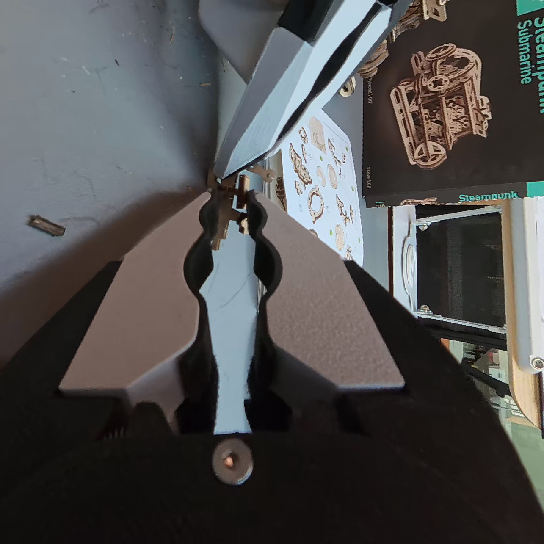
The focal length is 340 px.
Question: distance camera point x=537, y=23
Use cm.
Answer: 28.1 cm.

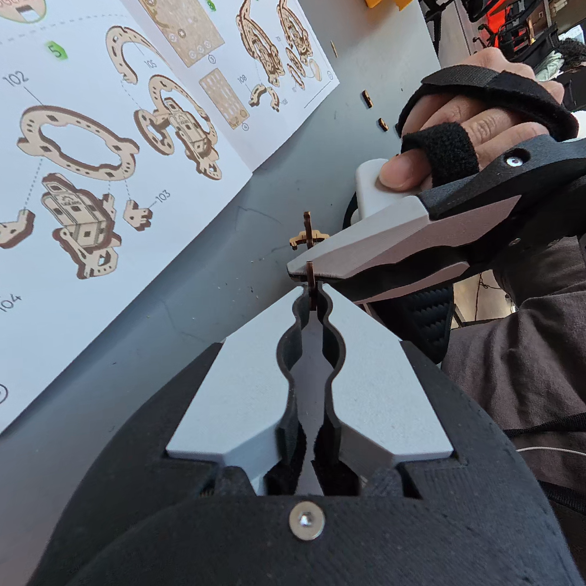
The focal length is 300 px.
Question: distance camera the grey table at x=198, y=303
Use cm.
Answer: 13.8 cm.

